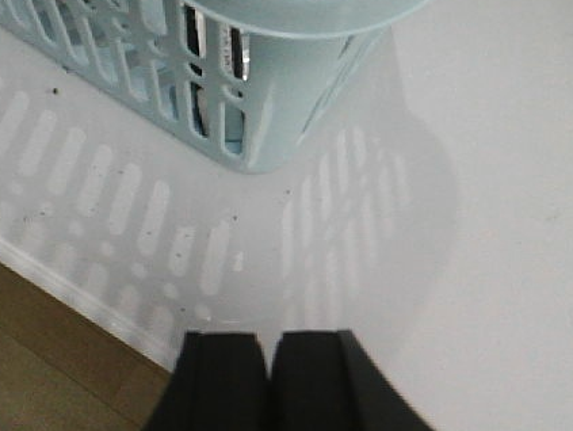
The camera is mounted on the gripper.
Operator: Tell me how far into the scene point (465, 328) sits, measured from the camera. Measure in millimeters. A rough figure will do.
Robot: The scene depth at point (465, 328) is 351 mm.
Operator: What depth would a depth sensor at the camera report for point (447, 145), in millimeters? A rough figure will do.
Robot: The range from the camera to point (447, 145) is 394 mm.
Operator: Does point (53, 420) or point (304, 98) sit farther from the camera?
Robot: Between point (53, 420) and point (304, 98), the one lying at greater depth is point (53, 420).
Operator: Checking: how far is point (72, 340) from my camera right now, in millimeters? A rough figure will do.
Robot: The picture puts point (72, 340) at a depth of 1054 mm.
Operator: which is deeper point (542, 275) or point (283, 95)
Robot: Checking point (542, 275) against point (283, 95), the farther from the camera turns out to be point (542, 275).
